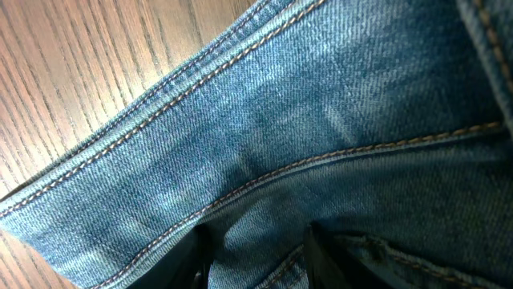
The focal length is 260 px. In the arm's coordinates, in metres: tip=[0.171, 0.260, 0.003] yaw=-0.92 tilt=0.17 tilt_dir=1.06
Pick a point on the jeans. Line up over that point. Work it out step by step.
Jeans: pixel (330, 121)
Going straight down, the gripper lands at: (255, 237)
Gap right in the picture ≈ 0.024 m
Gap up in the picture ≈ 0.043 m
Picture right, in the arm's axes = (cos(yaw), sin(yaw)) = (cos(-0.92), sin(-0.92)) = (0.606, -0.796)
Picture up, in the arm's axes = (-sin(yaw), cos(yaw)) = (0.796, 0.606)
Move = gap right × picture right + gap up × picture up = 0.024 × (0.606, -0.796) + 0.043 × (0.796, 0.606) = (0.049, 0.007) m
Target = tip + move = (0.171, 0.260) + (0.049, 0.007) = (0.220, 0.267) m
Distance to move = √(0.049² + 0.007²) = 0.049 m
Lined up before moving (within 0.02 m)? 0.049 ≥ 0.02, so no
